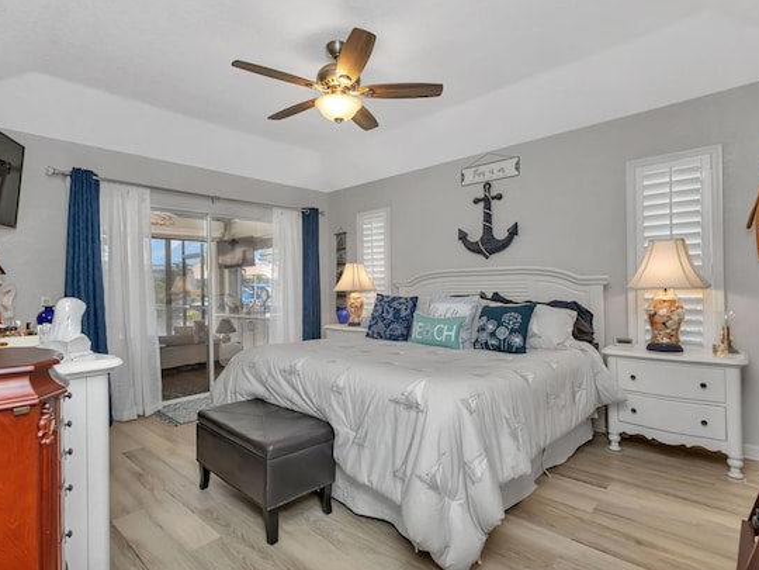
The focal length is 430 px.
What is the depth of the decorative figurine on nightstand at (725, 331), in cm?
287.9
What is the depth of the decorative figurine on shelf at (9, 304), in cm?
324.6
